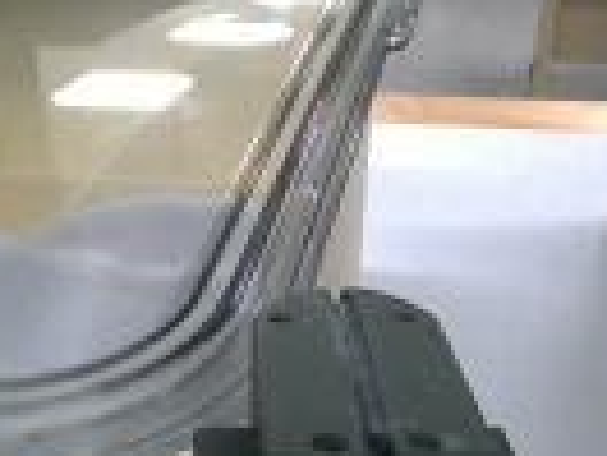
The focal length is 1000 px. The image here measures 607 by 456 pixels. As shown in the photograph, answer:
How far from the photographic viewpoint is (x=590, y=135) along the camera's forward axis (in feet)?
1.223

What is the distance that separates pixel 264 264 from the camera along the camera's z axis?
4.78 inches

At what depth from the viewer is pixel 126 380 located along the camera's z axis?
93 millimetres

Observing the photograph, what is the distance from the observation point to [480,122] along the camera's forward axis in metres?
0.432

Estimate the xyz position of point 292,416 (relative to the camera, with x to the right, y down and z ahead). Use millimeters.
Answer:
(-1, 15, 80)

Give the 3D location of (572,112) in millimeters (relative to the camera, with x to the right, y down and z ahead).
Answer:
(113, -48, 437)

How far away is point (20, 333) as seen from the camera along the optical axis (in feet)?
0.402

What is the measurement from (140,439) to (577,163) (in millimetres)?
285

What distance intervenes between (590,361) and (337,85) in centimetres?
9.9

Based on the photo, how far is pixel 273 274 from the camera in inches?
4.69

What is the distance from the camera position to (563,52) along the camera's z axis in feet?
5.018

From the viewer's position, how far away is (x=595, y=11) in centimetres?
149.2

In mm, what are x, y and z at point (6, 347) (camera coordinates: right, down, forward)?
(-37, 15, 121)

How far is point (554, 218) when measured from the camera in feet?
1.026
